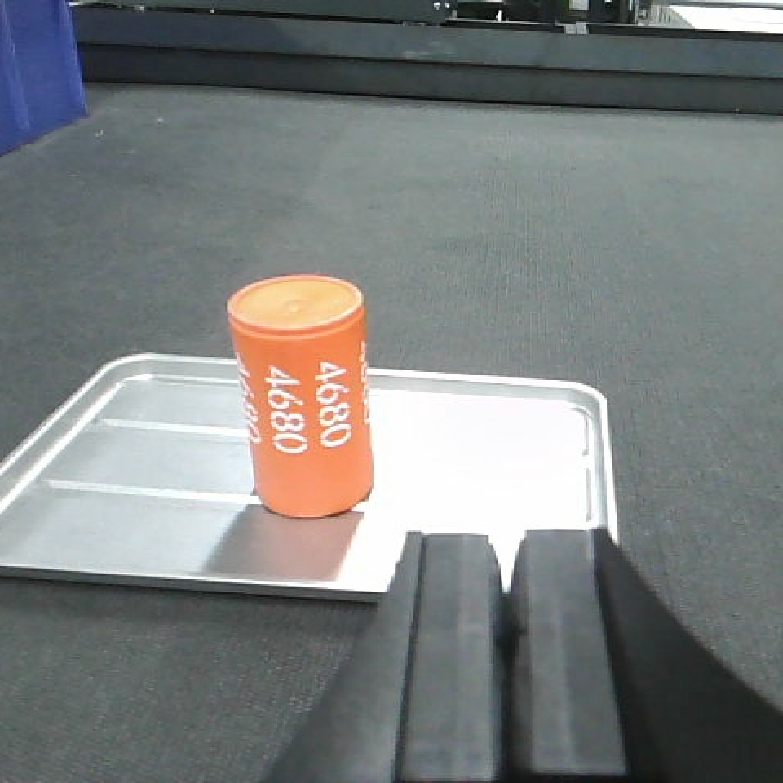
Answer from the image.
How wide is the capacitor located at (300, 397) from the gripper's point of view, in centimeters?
It measures about 4.4 cm.
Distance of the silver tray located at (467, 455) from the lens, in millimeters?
I'd estimate 340 mm.
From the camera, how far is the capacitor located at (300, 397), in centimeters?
The depth is 27.9 cm.
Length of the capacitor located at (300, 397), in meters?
It measures roughly 0.090 m.
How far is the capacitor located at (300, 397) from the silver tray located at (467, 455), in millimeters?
About 87 mm.
